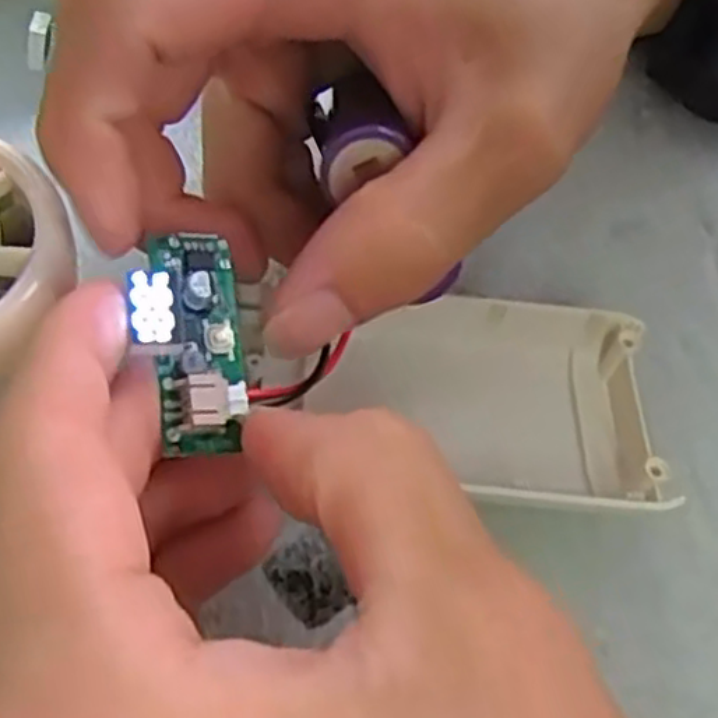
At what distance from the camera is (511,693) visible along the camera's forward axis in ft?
0.312

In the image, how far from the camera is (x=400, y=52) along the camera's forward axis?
0.483ft

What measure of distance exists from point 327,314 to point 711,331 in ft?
0.340

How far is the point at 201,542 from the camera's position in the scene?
0.478 ft

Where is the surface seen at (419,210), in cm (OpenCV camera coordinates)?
(1.0, -2.5, 14.8)

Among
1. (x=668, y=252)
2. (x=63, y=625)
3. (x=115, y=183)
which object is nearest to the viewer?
(x=63, y=625)

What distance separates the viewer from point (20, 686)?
0.249 feet

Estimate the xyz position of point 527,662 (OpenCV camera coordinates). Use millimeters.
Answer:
(17, 31, 98)

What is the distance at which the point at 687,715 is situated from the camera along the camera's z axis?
166 mm

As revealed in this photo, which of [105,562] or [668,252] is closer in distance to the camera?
[105,562]

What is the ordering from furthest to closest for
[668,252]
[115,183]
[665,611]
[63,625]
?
[668,252], [665,611], [115,183], [63,625]

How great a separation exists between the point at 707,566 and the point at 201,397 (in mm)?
105

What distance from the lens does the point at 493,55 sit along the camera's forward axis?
150mm

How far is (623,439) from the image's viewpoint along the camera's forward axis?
18.8 cm

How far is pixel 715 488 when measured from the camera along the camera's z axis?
19.1 centimetres

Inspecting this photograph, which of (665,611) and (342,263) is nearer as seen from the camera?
(342,263)

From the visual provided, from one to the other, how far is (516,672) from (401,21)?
9.9 centimetres

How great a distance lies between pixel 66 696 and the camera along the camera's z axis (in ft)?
0.247

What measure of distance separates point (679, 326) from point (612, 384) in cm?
3.1

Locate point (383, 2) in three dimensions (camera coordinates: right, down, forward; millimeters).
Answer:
(4, -57, 140)

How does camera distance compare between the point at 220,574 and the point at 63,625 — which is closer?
the point at 63,625

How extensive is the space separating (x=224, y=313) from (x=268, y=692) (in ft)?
0.252

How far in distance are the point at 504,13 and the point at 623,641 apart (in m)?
0.113
